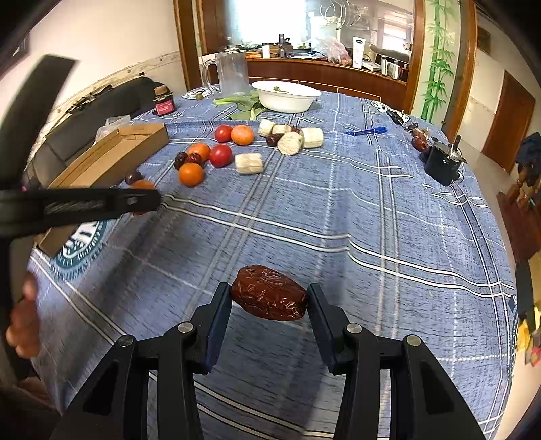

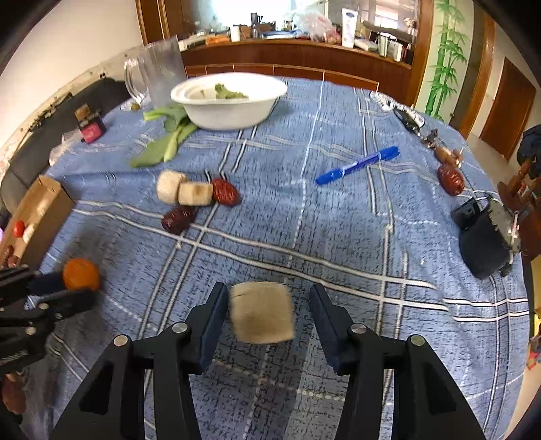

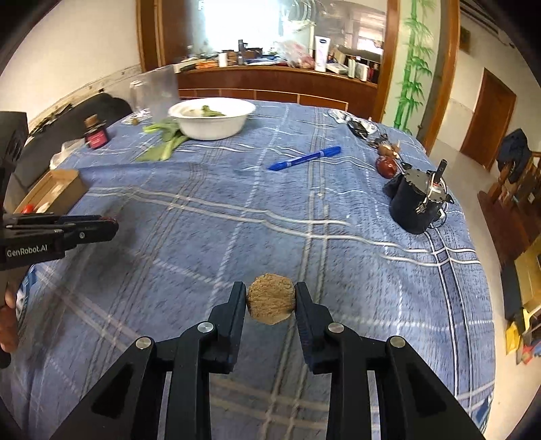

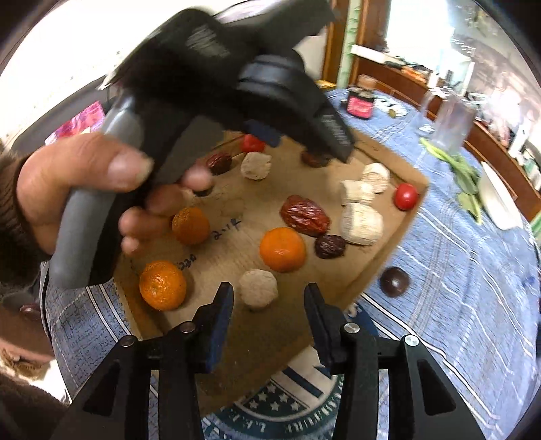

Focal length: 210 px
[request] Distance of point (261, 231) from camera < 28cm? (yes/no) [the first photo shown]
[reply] yes
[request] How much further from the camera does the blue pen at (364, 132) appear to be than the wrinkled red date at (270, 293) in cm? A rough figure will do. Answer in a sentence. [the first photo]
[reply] The extra depth of the blue pen at (364, 132) over the wrinkled red date at (270, 293) is 23cm.
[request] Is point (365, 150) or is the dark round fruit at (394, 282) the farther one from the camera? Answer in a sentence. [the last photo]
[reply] Of point (365, 150) and the dark round fruit at (394, 282), the camera is farther from point (365, 150).
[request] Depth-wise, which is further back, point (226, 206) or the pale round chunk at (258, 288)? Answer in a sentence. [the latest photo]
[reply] Out of point (226, 206) and the pale round chunk at (258, 288), the one further from the camera is point (226, 206).
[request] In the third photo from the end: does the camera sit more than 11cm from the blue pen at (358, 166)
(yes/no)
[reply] yes
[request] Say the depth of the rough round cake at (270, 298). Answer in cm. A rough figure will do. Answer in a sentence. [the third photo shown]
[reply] The rough round cake at (270, 298) is at a depth of 11cm.
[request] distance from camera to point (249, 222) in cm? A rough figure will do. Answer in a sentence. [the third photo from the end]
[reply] Looking through the camera, point (249, 222) is about 16cm away.
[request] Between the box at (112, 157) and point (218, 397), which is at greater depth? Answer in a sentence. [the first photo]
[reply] For the box at (112, 157) versus point (218, 397), the deeper object is the box at (112, 157).
